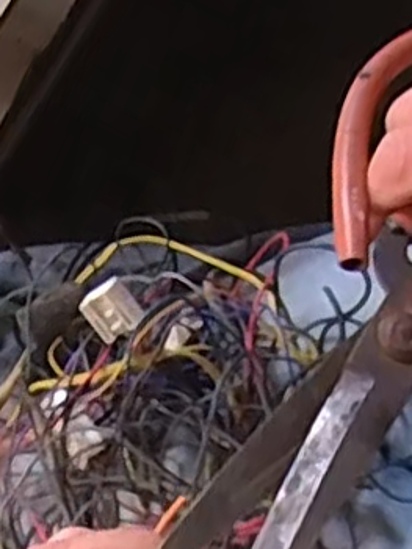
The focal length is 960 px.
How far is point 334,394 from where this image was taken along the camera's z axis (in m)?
0.254

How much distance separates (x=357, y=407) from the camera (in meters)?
0.250

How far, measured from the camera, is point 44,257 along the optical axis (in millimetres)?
678

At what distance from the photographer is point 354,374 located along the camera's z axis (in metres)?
0.255

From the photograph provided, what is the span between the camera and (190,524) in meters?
0.241

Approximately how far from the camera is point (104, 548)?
0.251m

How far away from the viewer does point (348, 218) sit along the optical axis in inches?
10.69
